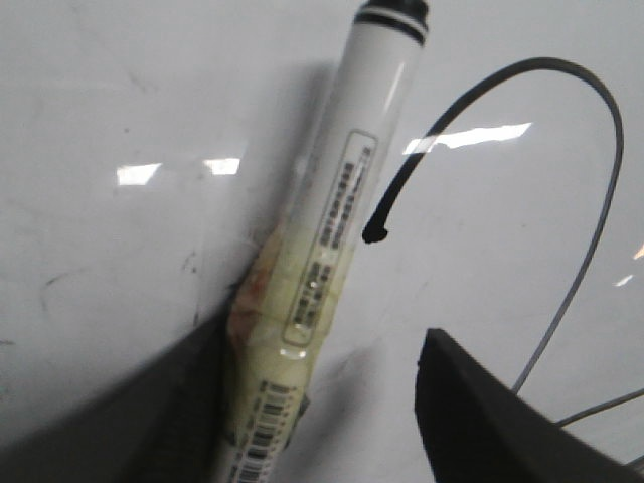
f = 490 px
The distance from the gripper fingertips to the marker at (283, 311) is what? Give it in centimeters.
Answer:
3.4 cm
